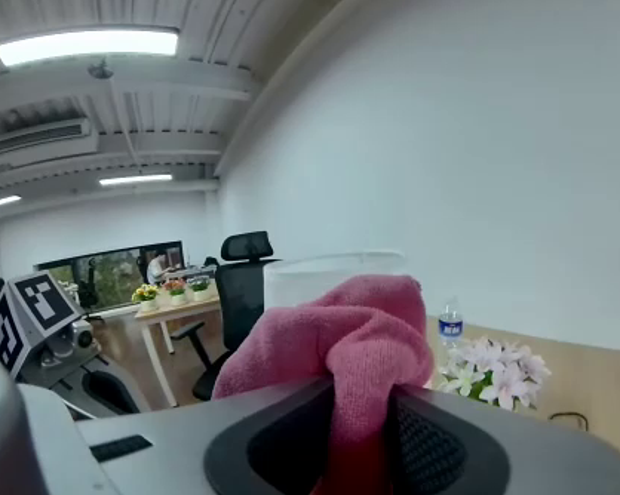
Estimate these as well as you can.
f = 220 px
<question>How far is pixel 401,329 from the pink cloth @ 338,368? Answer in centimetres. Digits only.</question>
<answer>3.5</answer>
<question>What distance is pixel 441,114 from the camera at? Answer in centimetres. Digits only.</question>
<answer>74.9</answer>
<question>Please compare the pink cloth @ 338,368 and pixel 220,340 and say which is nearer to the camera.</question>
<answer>pink cloth @ 338,368</answer>
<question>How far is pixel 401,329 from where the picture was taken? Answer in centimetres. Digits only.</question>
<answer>9.5</answer>
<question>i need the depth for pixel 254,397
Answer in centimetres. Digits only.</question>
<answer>7.6</answer>
